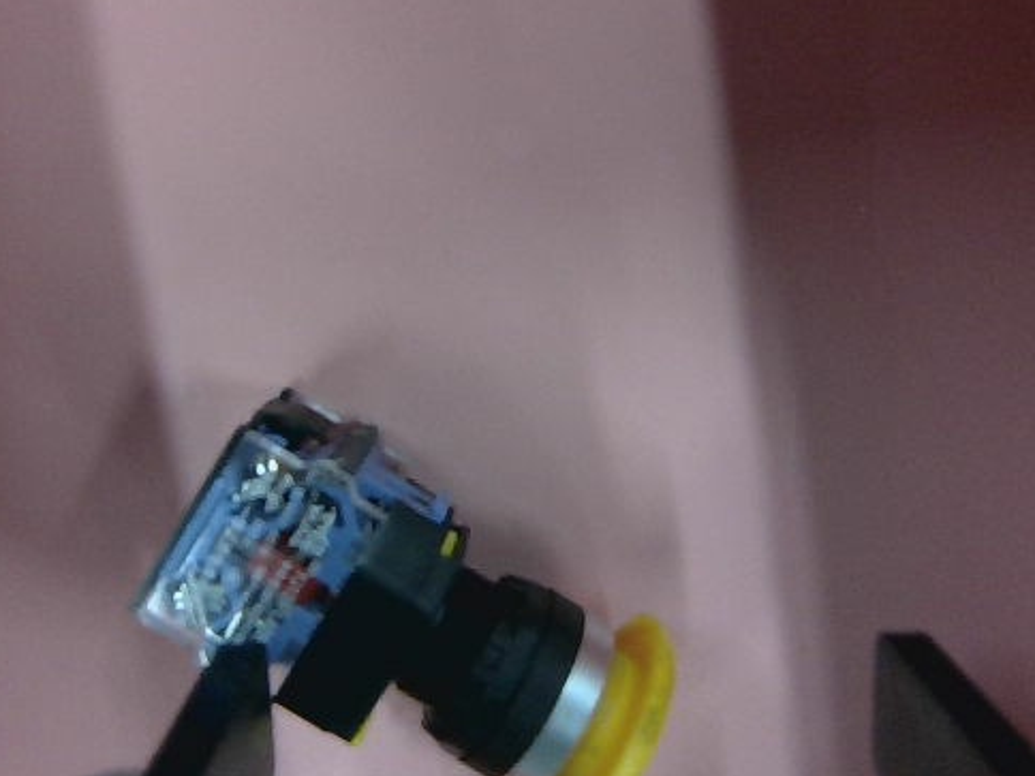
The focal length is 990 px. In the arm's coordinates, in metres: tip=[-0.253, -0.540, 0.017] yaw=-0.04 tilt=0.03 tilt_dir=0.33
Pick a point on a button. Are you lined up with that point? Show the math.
Button: pixel (411, 612)
Where the gripper would land: (565, 661)
Error right in the picture ≈ -0.024 m
Error up in the picture ≈ 0.015 m
Picture right, in the arm's axes = (cos(yaw), sin(yaw)) = (cos(-0.04), sin(-0.04)) = (0.999, -0.040)
Picture up, in the arm's axes = (-sin(yaw), cos(yaw)) = (0.040, 0.999)
Move = error right × picture right + error up × picture up = -0.024 × (0.999, -0.040) + 0.015 × (0.040, 0.999) = (-0.023, 0.016) m
Target = tip + move = (-0.253, -0.540) + (-0.023, 0.016) = (-0.276, -0.524) m
Distance to move = √((-0.023)² + 0.016²) = 0.028 m
Lined up (within 0.02 m)? 0.028 ≥ 0.02, so no
